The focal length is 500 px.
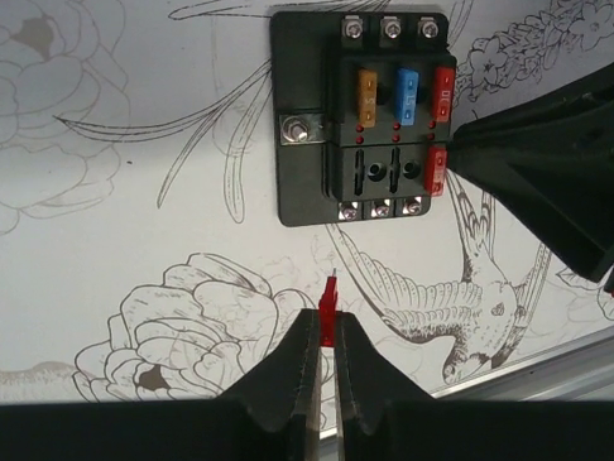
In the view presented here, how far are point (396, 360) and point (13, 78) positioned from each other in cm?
21.6

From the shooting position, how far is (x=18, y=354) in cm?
22.3

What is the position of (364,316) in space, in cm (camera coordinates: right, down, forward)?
(3.0, 4.4, 25.2)

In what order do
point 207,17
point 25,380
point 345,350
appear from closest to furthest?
point 345,350 → point 207,17 → point 25,380

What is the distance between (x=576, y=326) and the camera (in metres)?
0.287

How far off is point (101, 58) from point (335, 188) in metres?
0.099

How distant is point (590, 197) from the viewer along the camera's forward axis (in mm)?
166

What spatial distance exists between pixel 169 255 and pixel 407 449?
0.652 ft

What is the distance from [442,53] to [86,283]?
0.174 metres

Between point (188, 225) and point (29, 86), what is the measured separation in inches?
2.98

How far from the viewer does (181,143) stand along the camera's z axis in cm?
20.1

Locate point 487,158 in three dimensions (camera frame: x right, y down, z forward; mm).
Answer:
(68, -27, 186)

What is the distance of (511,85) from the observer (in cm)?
21.8

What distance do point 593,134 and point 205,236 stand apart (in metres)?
0.153

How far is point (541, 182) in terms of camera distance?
0.175 metres

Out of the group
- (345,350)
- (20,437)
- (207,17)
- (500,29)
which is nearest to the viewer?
(20,437)

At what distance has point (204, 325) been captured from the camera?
236 millimetres

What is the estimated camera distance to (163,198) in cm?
20.8

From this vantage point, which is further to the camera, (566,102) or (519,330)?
(519,330)

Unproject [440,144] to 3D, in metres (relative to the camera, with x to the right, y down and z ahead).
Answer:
(0.054, -0.035, 0.200)

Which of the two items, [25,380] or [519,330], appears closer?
[25,380]

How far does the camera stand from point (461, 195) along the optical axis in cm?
23.5

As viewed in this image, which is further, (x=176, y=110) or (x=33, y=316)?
(x=33, y=316)
